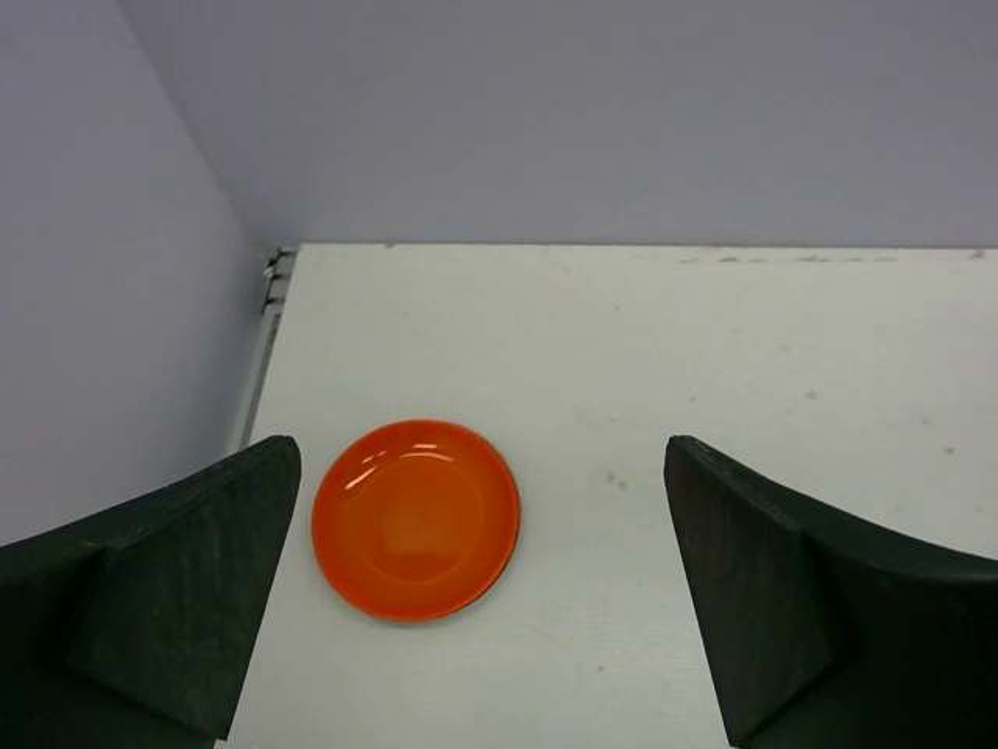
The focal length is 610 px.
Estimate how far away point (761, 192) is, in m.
0.523
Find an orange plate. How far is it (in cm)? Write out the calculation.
Pixel: (417, 506)
Edges: (312, 520), (518, 520)
Size in pixels = 518 − 312 = 206 px
Real size ≈ 15.1 cm
Distance from the camera = focal length × real size / size in pixels = 610 × 15.1 / 206 = 44.7 cm
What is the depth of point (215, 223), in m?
0.528
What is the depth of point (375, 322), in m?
0.553
